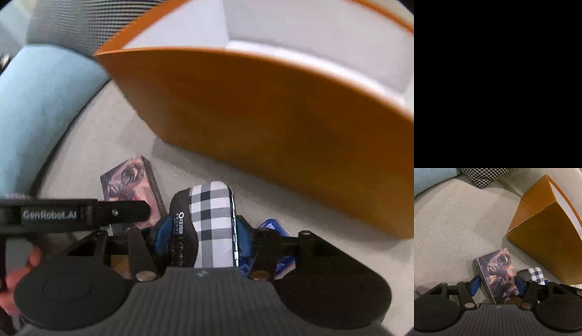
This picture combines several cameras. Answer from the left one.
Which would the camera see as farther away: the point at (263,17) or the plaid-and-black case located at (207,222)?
point at (263,17)

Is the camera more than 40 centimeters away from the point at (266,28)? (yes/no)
no

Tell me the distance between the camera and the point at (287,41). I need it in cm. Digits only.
19

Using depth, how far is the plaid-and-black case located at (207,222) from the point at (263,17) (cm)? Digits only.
25

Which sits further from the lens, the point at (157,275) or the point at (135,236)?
point at (135,236)

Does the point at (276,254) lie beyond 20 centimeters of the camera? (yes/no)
no

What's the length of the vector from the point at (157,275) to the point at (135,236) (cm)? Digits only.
3

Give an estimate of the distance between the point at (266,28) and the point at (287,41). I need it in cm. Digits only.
3

